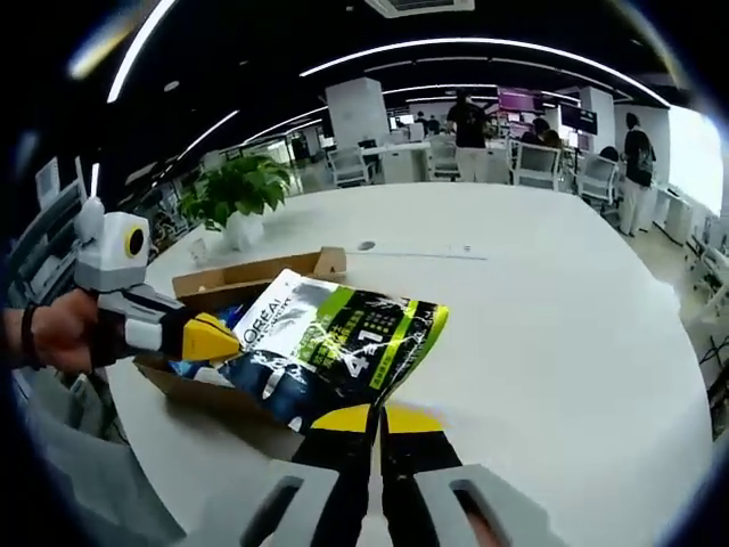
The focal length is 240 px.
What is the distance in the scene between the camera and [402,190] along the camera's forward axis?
86.7 cm

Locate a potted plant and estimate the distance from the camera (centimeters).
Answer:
[239,188], 57.4 centimeters

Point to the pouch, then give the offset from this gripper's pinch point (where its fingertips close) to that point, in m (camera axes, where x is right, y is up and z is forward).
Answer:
(336, 348), offset (-0.037, 0.019, 0.030)

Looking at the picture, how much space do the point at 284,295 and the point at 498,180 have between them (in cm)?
297.1

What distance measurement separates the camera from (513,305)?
304 mm

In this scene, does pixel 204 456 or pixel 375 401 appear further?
pixel 204 456

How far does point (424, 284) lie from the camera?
37.9cm

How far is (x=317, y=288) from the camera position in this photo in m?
0.204

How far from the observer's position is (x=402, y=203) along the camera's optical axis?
0.730 m

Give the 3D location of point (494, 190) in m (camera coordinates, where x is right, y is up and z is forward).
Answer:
(0.431, 0.370, 0.737)

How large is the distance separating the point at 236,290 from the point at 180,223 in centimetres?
555.5

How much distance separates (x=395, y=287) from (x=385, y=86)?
21.667 ft

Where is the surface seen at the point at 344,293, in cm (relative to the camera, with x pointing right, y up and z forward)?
(-2.4, 0.0, 19.1)

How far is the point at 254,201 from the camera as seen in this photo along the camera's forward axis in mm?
607

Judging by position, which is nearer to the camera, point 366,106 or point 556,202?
point 556,202

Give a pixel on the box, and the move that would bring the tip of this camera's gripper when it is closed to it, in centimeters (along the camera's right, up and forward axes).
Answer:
(245,275), offset (-29.0, 9.4, 33.6)

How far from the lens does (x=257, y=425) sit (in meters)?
0.224

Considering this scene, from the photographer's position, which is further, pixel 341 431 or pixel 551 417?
pixel 551 417

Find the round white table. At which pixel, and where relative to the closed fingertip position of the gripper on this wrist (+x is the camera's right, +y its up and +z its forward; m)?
[547,308], offset (0.237, 0.034, 0.156)

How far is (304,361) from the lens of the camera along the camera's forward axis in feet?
0.511

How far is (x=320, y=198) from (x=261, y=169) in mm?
421
